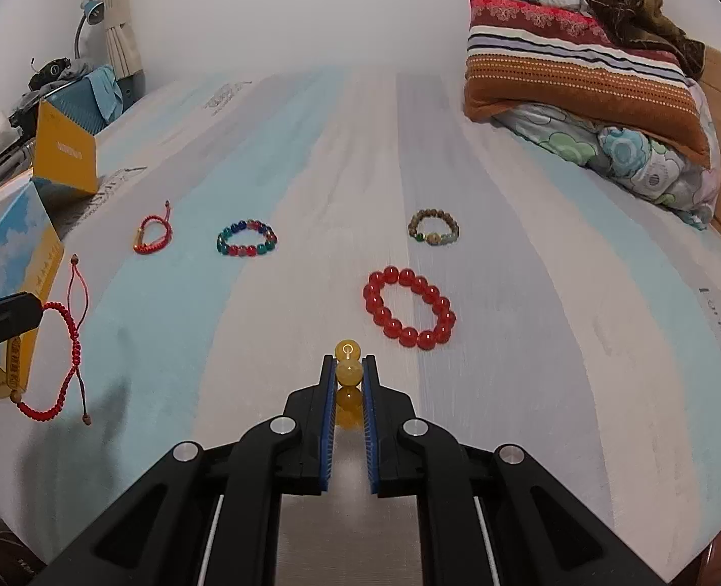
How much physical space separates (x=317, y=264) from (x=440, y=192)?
210 millimetres

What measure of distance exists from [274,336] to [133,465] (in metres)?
0.147

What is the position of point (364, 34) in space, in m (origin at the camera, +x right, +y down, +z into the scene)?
(0.020, -0.898, 0.808)

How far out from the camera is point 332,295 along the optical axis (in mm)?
254

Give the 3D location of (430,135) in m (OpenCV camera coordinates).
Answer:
(0.142, -0.317, 0.562)

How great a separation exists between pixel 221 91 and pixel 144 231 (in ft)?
2.561

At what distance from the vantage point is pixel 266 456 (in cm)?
6.3

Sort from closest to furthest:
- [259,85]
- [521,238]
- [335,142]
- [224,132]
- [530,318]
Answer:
[530,318] → [521,238] → [335,142] → [224,132] → [259,85]

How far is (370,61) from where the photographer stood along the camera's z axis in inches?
34.85

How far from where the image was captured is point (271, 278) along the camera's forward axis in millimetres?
264

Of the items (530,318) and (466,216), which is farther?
(466,216)

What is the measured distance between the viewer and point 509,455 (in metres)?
0.062

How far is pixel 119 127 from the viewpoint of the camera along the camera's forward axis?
667 millimetres

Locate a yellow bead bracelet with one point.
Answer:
(348,373)

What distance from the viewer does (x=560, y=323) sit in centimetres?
24.0

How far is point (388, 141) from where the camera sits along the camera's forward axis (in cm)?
52.2

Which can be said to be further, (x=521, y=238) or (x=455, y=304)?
(x=521, y=238)

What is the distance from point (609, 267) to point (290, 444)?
0.406 meters
